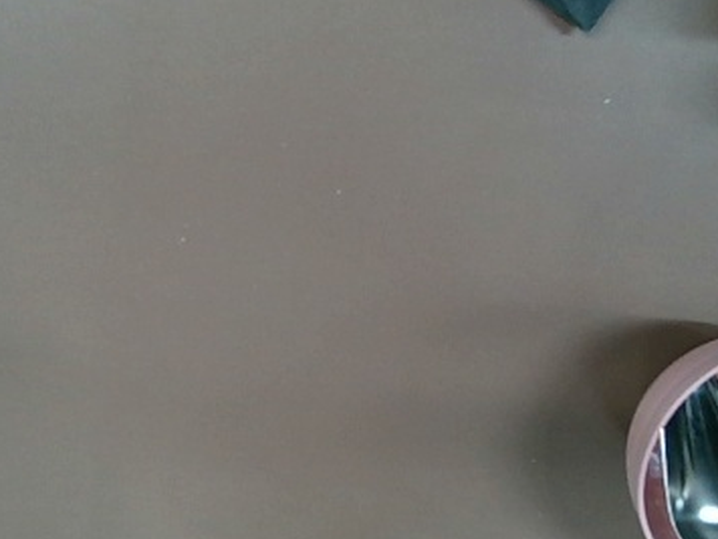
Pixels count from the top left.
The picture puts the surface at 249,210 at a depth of 55.6 cm.
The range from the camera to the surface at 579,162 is 56.5 cm.
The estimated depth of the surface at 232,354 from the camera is 58.0 cm.
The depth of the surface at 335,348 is 58.5 cm.
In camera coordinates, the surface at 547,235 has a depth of 57.6 cm.
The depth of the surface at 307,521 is 61.7 cm.
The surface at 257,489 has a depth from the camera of 60.7 cm.
